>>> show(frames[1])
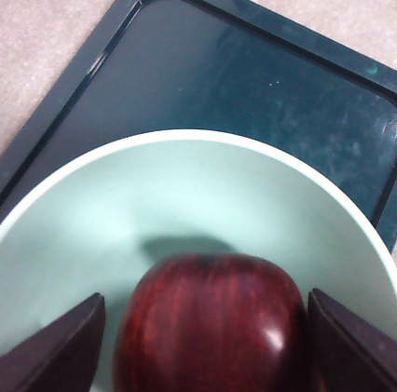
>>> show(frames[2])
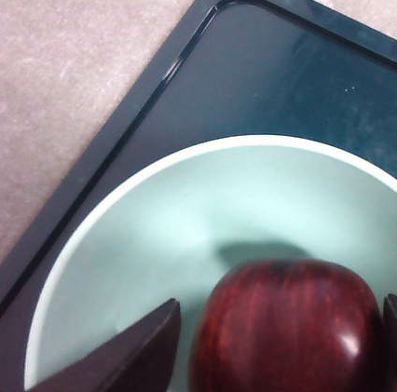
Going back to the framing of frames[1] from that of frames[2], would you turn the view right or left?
right
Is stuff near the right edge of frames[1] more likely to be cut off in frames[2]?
yes
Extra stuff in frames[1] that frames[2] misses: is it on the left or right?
right
